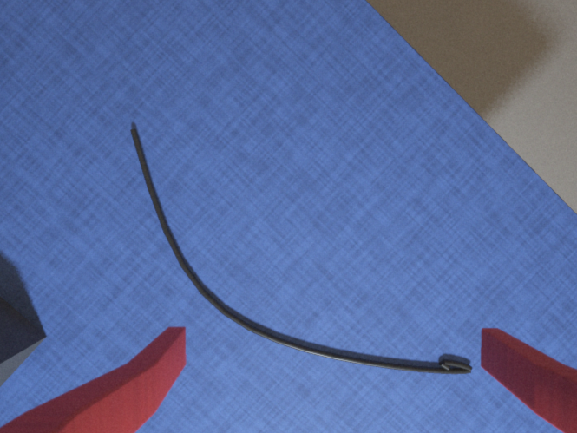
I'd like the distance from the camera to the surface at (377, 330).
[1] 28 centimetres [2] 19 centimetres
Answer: 1
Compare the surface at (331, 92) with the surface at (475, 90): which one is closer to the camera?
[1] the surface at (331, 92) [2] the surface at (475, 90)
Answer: 1
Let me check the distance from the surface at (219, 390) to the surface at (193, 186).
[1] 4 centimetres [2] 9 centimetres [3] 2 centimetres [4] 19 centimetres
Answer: 4
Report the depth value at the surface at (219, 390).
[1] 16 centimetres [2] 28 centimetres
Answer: 2
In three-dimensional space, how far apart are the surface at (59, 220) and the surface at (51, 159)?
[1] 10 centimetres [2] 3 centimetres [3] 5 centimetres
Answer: 3
